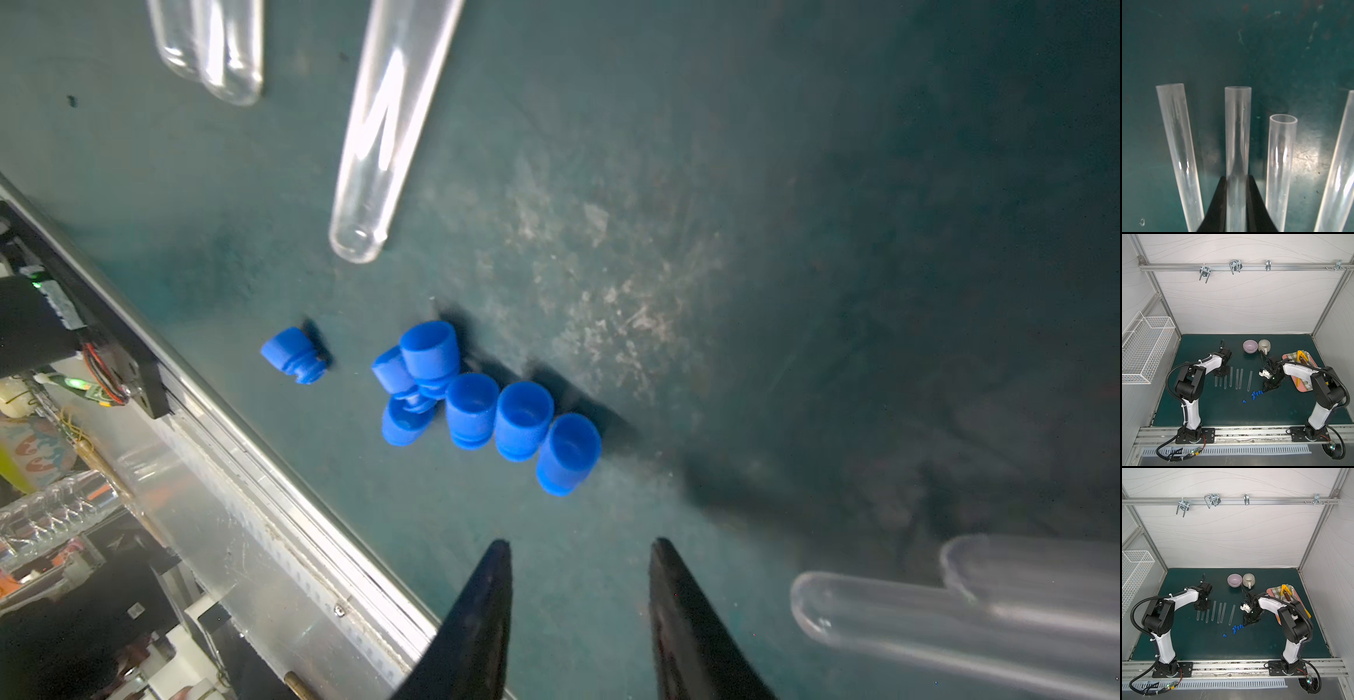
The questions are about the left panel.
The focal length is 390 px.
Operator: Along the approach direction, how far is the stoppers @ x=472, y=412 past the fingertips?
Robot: About 3.0 cm
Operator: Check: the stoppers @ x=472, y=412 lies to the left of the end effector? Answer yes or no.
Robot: Yes
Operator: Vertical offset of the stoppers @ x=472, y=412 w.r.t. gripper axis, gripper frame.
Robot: Up: 2.0 cm
